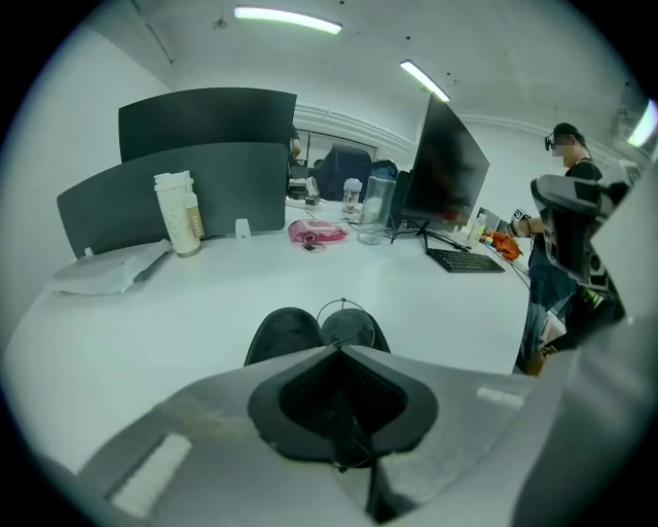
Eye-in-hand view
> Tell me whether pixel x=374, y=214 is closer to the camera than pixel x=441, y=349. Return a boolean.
False
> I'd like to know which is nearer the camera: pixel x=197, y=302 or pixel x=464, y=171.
Of pixel x=197, y=302 and pixel x=464, y=171, the shallower in depth is pixel x=197, y=302.
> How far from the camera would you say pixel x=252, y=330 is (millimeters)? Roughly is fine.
From the look of it, pixel x=252, y=330 is 191 mm from the camera.
